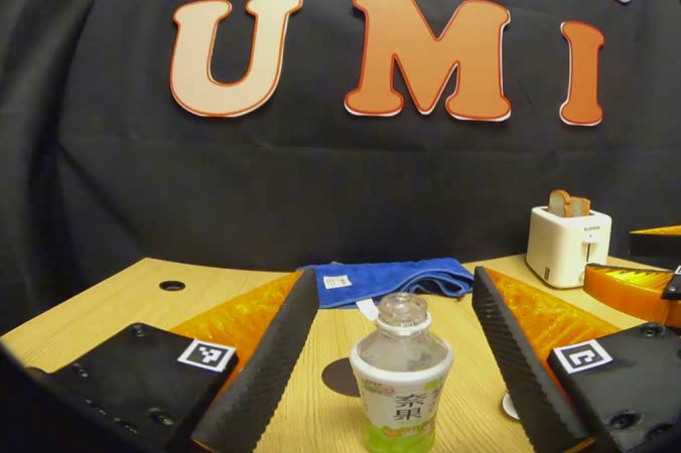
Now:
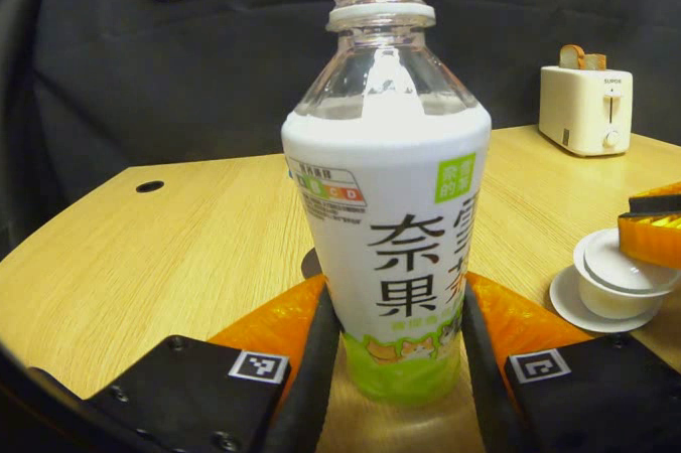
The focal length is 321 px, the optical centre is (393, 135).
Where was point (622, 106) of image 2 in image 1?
[598, 247]
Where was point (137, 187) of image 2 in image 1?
[159, 283]
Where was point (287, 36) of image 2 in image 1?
[305, 175]
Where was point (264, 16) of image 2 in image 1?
[286, 154]
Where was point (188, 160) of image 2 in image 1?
[206, 265]
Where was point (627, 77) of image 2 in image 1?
[606, 221]
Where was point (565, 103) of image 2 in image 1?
[549, 246]
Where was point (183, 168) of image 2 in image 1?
[202, 271]
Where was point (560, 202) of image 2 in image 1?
hidden
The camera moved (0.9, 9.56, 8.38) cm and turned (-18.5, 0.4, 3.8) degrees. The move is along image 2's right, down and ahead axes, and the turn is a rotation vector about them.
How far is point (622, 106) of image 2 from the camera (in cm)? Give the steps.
In image 1: (598, 247)
Lens distortion: too large to triangulate
Depth by eye ~ 43.7 cm
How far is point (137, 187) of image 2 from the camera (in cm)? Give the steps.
In image 1: (159, 283)
Lens distortion: too large to triangulate
Depth by eye ~ 41.4 cm
